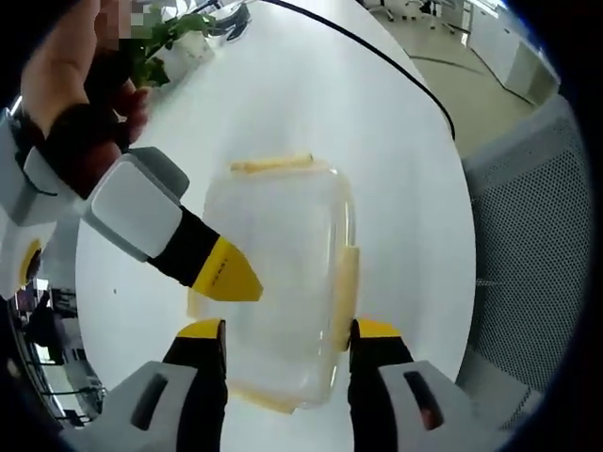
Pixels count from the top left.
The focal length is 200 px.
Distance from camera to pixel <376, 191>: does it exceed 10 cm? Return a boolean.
true
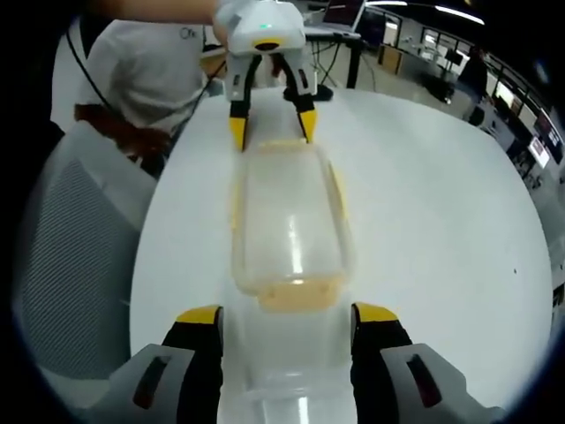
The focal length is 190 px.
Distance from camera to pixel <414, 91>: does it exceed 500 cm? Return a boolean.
false
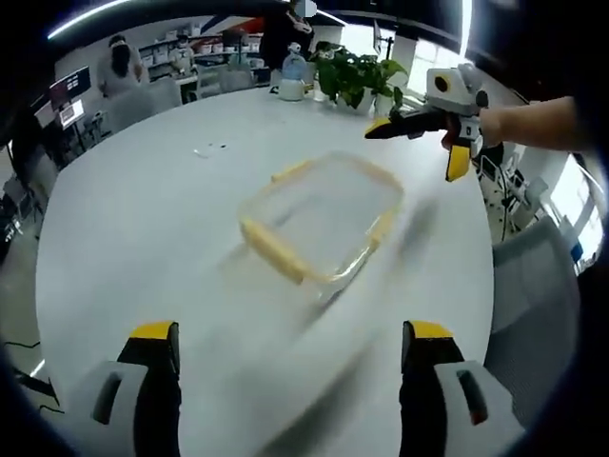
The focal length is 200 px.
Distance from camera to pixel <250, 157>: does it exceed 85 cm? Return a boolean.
false
